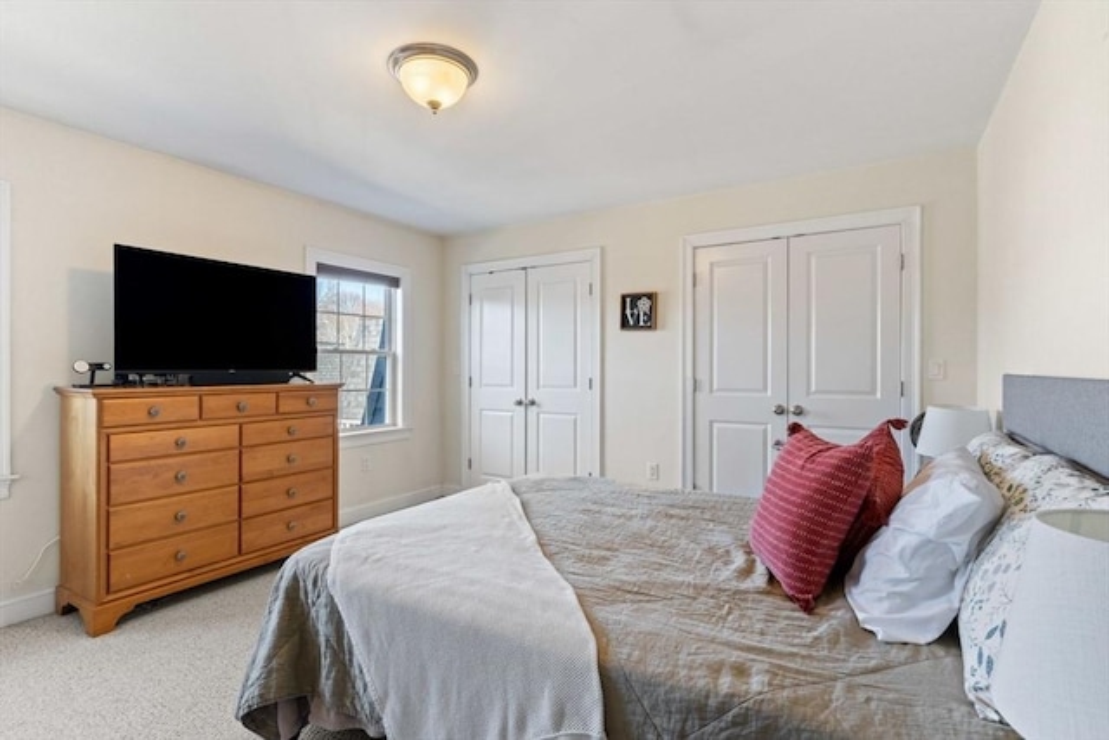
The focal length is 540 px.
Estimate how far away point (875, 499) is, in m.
1.398
